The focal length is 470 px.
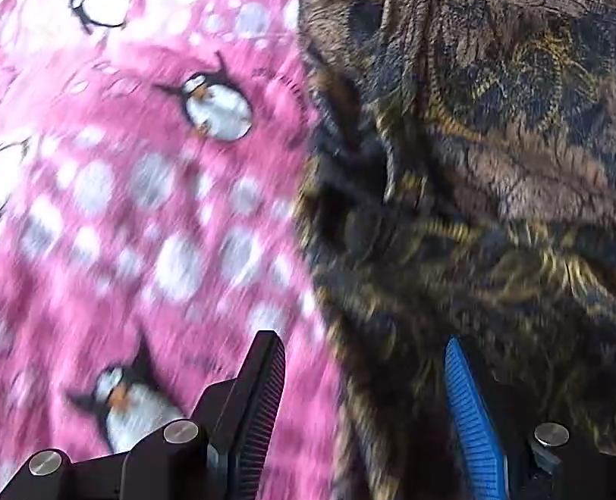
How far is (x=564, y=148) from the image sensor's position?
17.5 cm

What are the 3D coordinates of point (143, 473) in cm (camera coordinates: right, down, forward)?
(-2.8, 3.7, 6.8)

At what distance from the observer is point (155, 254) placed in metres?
0.167

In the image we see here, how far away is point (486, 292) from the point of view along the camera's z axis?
0.534 feet

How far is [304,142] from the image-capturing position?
7.76 inches

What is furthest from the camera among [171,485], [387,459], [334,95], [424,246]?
[334,95]

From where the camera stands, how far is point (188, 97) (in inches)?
7.81

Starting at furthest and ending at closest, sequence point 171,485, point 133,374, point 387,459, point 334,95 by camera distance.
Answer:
point 334,95
point 133,374
point 387,459
point 171,485

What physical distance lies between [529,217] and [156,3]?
22.2 centimetres

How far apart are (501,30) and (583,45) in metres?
0.045

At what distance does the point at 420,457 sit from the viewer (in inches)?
5.16

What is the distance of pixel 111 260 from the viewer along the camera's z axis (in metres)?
0.163

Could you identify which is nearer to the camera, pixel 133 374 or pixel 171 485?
pixel 171 485

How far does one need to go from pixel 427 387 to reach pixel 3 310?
0.155m

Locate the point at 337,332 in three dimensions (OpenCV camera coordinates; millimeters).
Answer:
(9, 26, 147)

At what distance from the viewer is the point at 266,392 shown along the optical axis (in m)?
0.097

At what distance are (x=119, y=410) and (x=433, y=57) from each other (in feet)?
0.614

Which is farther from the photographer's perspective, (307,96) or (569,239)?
(307,96)

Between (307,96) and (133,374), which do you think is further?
(307,96)

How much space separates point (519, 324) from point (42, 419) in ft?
0.568

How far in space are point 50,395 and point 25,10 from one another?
25.5 cm

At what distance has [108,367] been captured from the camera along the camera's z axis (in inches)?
5.84

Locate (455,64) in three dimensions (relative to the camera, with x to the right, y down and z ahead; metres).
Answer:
(0.064, -0.082, 0.187)
